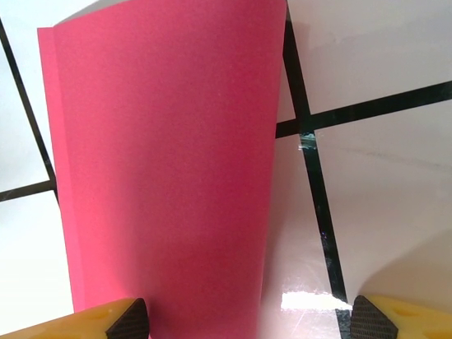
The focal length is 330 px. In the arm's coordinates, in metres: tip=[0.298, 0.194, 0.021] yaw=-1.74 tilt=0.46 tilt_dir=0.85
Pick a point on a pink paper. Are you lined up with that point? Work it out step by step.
Pink paper: pixel (163, 79)
Spot straight below the gripper: (255, 305)
Gap right in the picture ~ -0.023 m
Gap up in the picture ~ 0.066 m
Picture right, in the arm's axes = (cos(yaw), sin(yaw)) = (cos(-1.74), sin(-1.74)) = (-0.168, -0.986)
Picture up, in the arm's axes = (-sin(yaw), cos(yaw)) = (0.986, -0.168)
Move = gap right * picture right + gap up * picture up = -0.023 * (-0.168, -0.986) + 0.066 * (0.986, -0.168) = (0.069, 0.012) m
New position = tip + move = (0.298, 0.194) + (0.069, 0.012) = (0.367, 0.206) m
Distance to move = sqrt(0.069**2 + 0.012**2) = 0.070 m
Lined up (within 0.02 m)? 0.070 >= 0.02, so no
